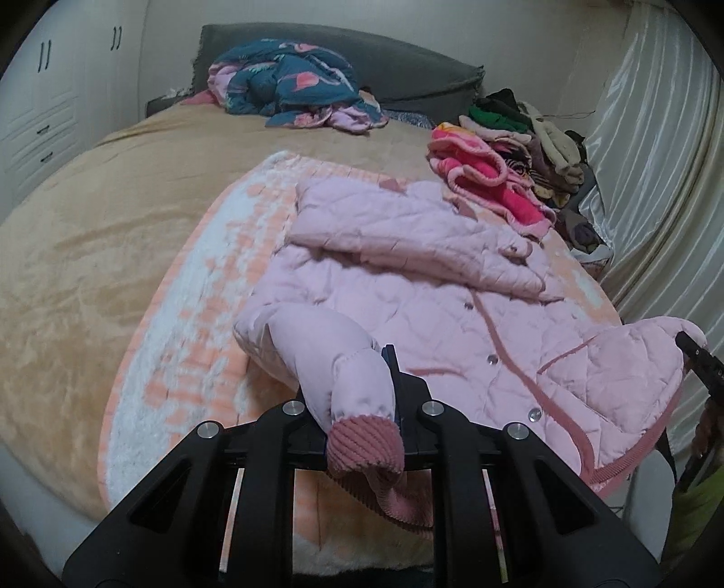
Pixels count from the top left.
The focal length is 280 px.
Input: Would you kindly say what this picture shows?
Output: It shows a bedroom where a black gripper is handling a pale pink quilted jacket laid out on a bed.
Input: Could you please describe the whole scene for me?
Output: A black gripper is holding one sleeve of a pale pink quilted jacket that is spread out on a bed, while a second dark tool at the right is at the jacket's edge. The bed has a tan cover with an orange and white blanket on top, and a bunched-up blue and pink quilt and a pile of clothes lie further back. White cupboards stand on the left, and a pale curtain hangs on the right.
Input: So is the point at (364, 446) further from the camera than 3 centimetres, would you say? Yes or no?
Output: Yes
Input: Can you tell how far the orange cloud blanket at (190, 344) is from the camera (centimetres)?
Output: About 25.1 centimetres
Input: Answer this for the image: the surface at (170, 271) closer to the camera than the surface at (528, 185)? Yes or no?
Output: Yes
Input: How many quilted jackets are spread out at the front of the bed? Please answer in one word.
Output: One
